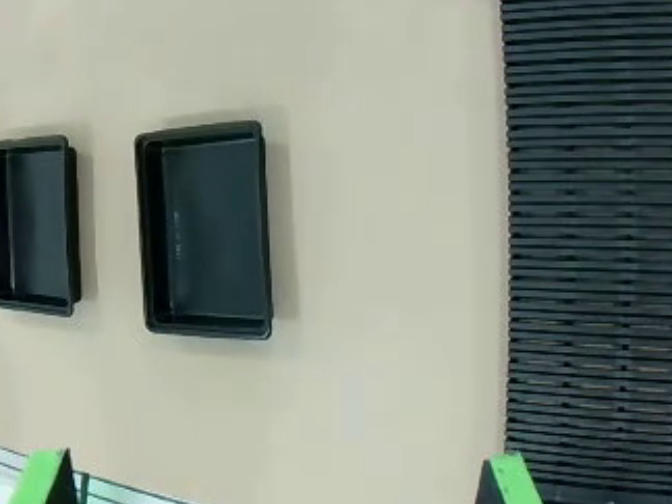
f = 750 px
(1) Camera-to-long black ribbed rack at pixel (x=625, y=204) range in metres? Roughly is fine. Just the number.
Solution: 0.51
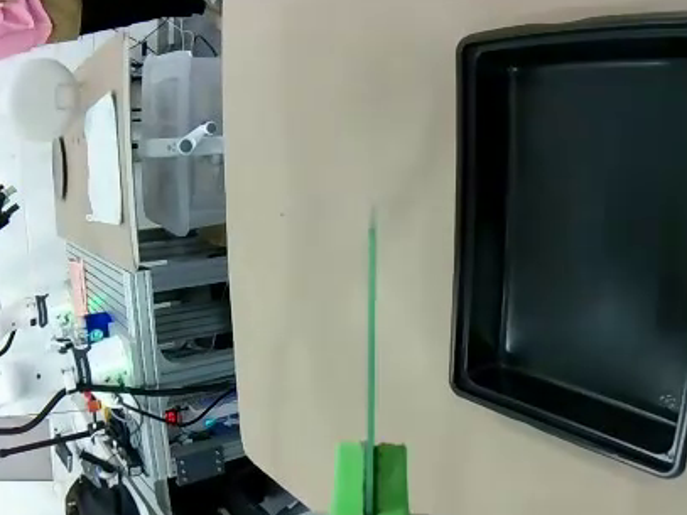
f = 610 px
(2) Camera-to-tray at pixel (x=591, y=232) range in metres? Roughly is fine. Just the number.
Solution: 0.27
